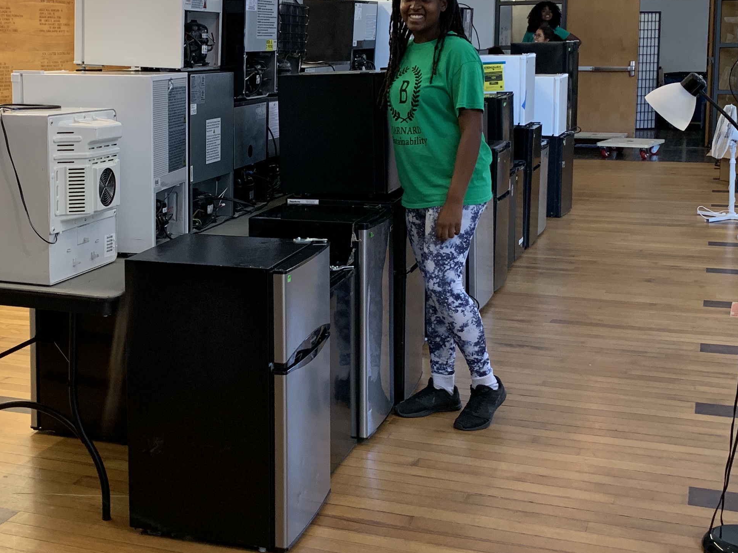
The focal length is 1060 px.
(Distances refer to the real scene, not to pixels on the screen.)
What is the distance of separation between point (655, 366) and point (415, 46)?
78.6 inches

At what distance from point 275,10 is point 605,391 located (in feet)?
6.94

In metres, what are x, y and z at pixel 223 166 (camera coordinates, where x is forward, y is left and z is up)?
(4.04, 0.57, 0.43)

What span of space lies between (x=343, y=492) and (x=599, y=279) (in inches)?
145

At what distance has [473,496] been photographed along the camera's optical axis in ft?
11.5

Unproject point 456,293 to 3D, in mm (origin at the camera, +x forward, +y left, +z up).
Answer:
(4000, -317, -58)

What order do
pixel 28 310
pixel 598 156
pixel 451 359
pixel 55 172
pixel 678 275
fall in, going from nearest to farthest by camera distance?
pixel 55 172 < pixel 451 359 < pixel 28 310 < pixel 678 275 < pixel 598 156

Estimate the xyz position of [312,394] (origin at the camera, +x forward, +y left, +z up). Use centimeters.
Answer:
(315, 17, -35)

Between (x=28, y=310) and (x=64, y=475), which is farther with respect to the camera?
(x=28, y=310)

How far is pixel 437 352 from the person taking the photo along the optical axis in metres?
4.31

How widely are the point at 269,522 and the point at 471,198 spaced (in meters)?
1.52

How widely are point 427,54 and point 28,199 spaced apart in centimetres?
159

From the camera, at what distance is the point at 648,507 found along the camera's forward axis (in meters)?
3.48

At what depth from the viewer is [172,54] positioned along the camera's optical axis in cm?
363

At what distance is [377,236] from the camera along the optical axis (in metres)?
3.92

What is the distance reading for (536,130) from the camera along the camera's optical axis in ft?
25.1

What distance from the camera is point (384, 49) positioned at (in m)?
5.96

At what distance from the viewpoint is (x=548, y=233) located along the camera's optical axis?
8.38 meters

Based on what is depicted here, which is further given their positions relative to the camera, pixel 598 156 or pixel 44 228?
pixel 598 156

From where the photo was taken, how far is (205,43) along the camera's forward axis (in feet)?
12.7

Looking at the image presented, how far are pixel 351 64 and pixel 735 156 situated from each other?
474 cm

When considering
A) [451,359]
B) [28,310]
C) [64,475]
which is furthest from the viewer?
[28,310]
